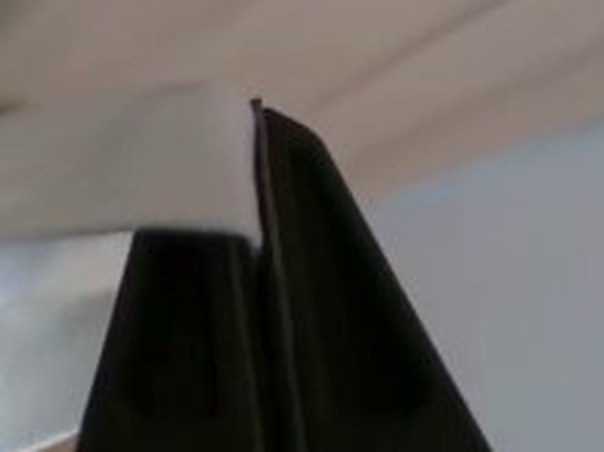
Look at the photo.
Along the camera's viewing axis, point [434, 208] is 124.7 cm out.
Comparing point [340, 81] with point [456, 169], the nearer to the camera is point [340, 81].
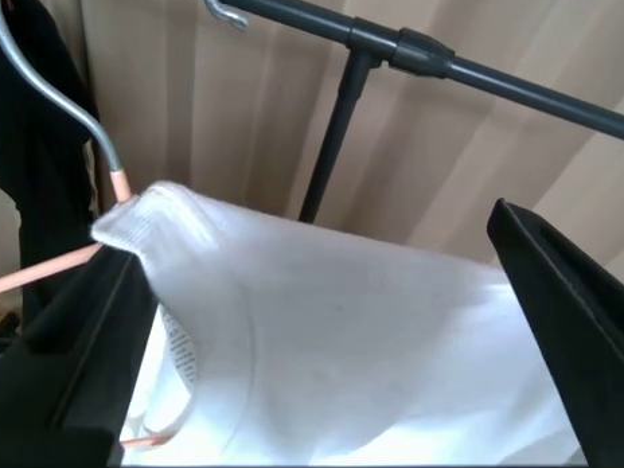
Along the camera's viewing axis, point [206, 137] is 76.1 cm out.
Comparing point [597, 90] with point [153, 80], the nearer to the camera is point [597, 90].
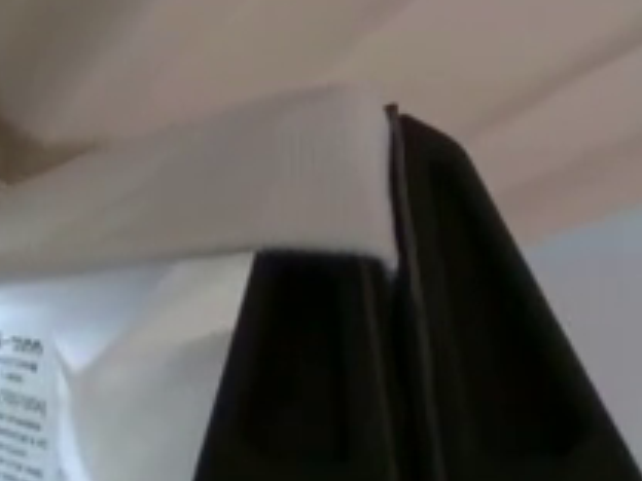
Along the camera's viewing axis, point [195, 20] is 90.8 cm out.
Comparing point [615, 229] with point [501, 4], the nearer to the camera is point [501, 4].
